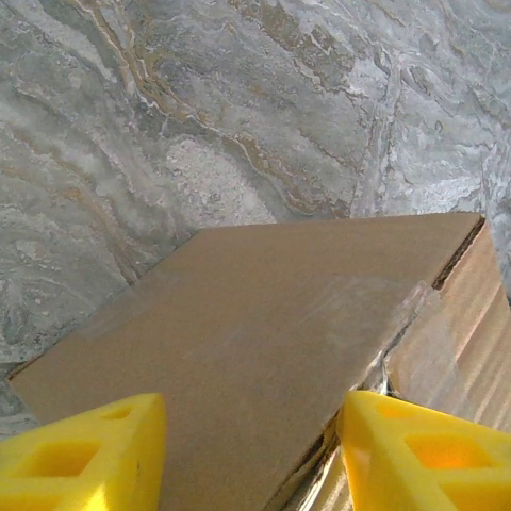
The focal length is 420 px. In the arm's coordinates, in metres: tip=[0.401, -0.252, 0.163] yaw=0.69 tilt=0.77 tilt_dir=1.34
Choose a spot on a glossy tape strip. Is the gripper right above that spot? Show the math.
Glossy tape strip: at (356, 319)
Where the gripper would land: (146, 361)
Error right in the picture ≈ 0.037 m
Error up in the picture ≈ 0.018 m
Picture right, in the arm's axes = (cos(yaw), sin(yaw)) = (cos(0.69), sin(0.69)) = (0.771, 0.637)
Picture up, in the arm's axes = (-sin(yaw), cos(yaw)) = (-0.637, 0.771)
Move = error right * picture right + error up * picture up = 0.037 * (0.771, 0.637) + 0.018 * (-0.637, 0.771) = (0.017, 0.037) m
Target = tip + move = (0.401, -0.252) + (0.017, 0.037) = (0.418, -0.215) m
Distance to move = sqrt(0.017^2 + 0.037^2) = 0.041 m
Lined up (within 0.02 m)? 0.041 >= 0.02, so no
